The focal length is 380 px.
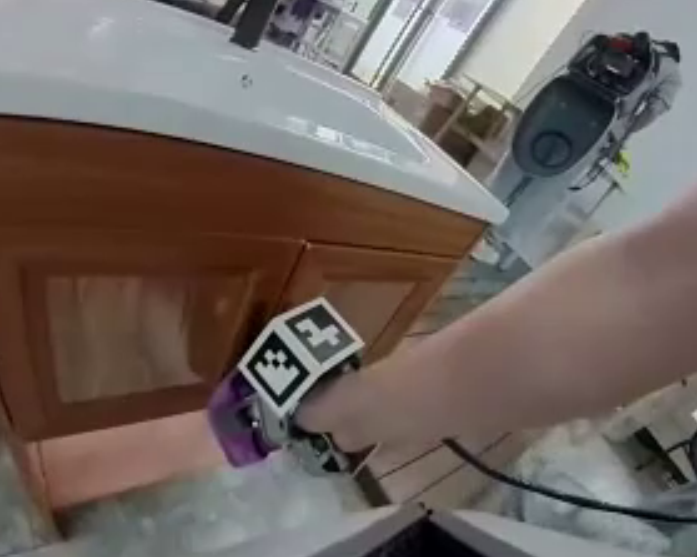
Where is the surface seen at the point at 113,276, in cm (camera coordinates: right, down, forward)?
(-23.5, -0.7, 35.9)

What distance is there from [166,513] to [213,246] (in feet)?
2.68

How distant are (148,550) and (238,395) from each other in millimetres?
712

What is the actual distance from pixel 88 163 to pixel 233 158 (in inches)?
4.88

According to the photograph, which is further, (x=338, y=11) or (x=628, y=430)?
(x=338, y=11)

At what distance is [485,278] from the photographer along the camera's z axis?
2224mm

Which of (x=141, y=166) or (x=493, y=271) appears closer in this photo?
(x=141, y=166)

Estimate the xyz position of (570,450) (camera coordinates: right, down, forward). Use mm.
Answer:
(1315, 1028, 1837)

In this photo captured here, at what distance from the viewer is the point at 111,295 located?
372mm

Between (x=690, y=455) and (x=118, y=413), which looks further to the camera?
(x=690, y=455)

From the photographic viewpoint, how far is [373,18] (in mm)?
5131

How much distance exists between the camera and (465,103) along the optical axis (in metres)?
2.94

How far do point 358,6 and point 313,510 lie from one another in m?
6.59

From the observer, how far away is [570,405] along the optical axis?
206 millimetres

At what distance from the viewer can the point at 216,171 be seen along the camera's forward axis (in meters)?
0.35

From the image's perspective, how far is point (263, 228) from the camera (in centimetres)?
42.0

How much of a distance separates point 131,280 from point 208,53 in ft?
1.28

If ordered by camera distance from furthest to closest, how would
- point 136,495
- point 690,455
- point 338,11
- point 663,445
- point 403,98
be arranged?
point 338,11 > point 403,98 > point 663,445 > point 690,455 > point 136,495

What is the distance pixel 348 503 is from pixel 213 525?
41.6 centimetres

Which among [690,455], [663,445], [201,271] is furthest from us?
[663,445]

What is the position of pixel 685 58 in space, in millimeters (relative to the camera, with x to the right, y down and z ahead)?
(2639, -1956, 2154)

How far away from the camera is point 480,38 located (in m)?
3.98

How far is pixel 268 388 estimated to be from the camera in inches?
13.05
